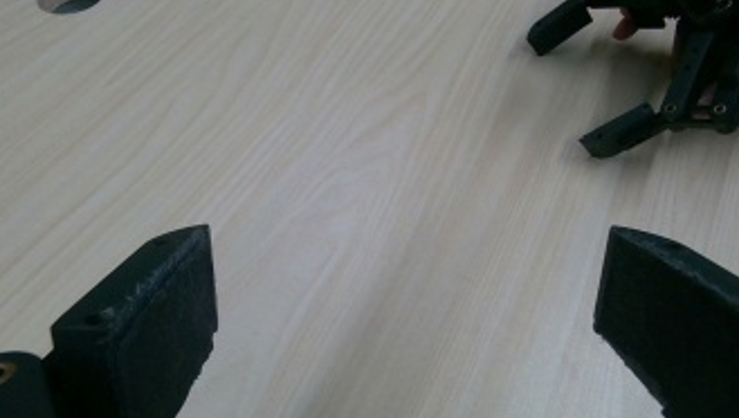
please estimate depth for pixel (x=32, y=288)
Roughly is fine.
24 centimetres

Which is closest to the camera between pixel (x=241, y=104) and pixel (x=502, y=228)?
pixel (x=502, y=228)

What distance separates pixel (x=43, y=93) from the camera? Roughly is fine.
31 centimetres

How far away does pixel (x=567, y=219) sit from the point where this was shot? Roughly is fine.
27 centimetres

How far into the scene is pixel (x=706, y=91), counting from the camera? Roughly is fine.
27 centimetres

